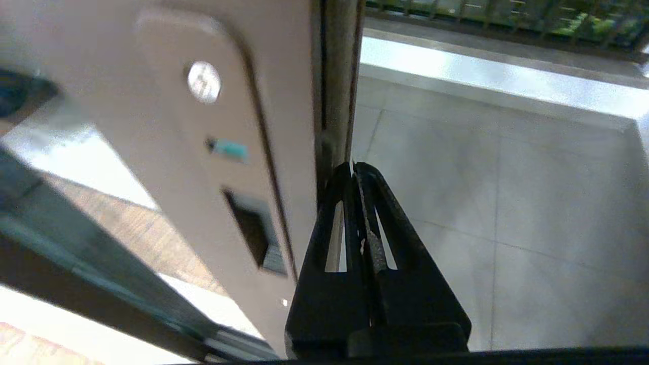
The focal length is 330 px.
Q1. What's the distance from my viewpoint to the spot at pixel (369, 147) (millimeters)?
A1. Approximately 1551 mm.

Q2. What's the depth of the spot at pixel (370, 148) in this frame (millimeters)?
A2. About 1548 mm from the camera.

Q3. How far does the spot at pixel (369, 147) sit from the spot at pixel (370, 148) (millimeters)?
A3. Roughly 9 mm in a straight line.

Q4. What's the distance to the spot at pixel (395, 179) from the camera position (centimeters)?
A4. It's roughly 145.7 cm from the lens.

